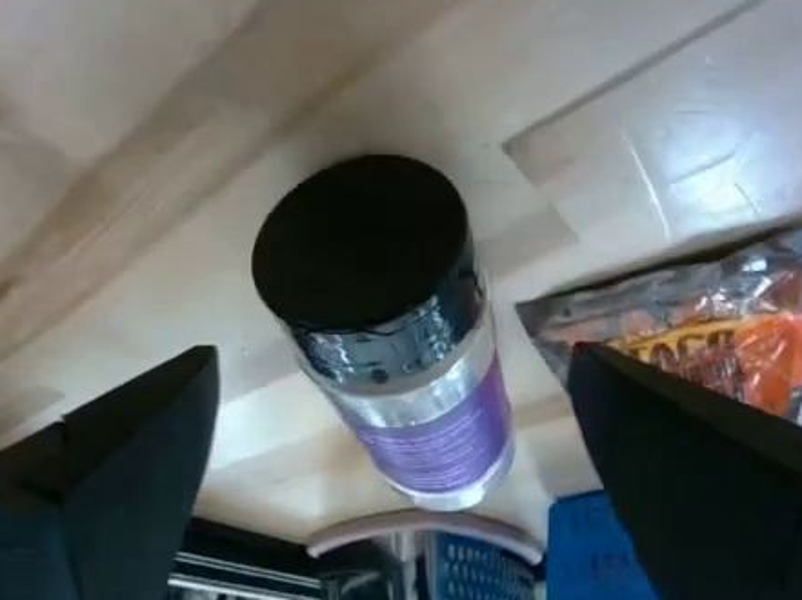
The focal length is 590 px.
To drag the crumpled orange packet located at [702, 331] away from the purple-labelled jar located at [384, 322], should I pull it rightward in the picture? yes
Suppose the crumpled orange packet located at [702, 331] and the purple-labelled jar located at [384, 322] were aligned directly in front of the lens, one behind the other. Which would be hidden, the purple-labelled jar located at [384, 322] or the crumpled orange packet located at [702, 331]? the crumpled orange packet
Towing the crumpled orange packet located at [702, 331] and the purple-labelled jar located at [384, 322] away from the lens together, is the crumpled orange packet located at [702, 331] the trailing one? no
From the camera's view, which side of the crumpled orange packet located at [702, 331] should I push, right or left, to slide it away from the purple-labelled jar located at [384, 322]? left
